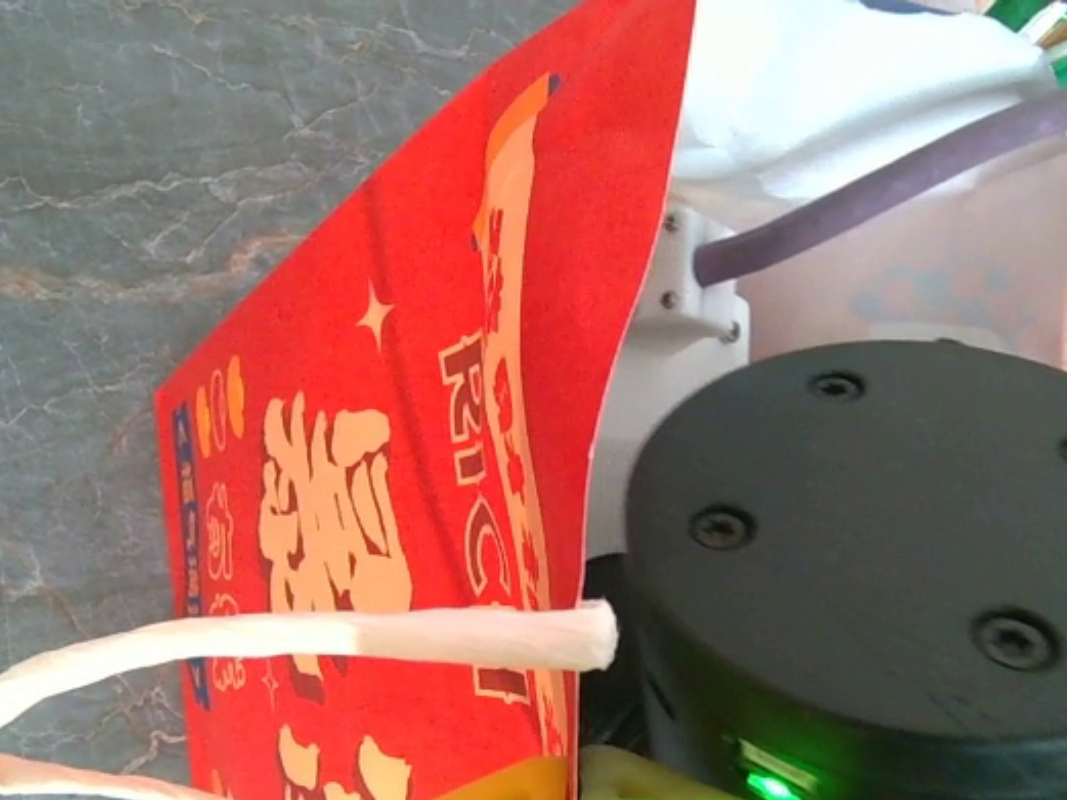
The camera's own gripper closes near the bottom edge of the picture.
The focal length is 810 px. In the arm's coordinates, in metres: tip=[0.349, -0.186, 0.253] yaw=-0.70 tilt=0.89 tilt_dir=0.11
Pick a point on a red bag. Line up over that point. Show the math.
Red bag: pixel (404, 512)
Where the gripper would land: (586, 790)
Error right in the image ~ 0.001 m
Error up in the image ~ 0.038 m
Image right, in the arm's axes = (cos(yaw), sin(yaw)) = (cos(-0.70), sin(-0.70)) = (0.765, -0.644)
Image up, in the arm's axes = (-sin(yaw), cos(yaw)) = (0.644, 0.765)
Move = error right * image right + error up * image up = 0.001 * (0.765, -0.644) + 0.038 * (0.644, 0.765) = (0.025, 0.028) m
Target = tip + move = (0.349, -0.186) + (0.025, 0.028) = (0.374, -0.158) m
Distance to move = sqrt(0.025**2 + 0.028**2) = 0.038 m
Already lined up (within 0.02 m)? 0.038 >= 0.02, so no
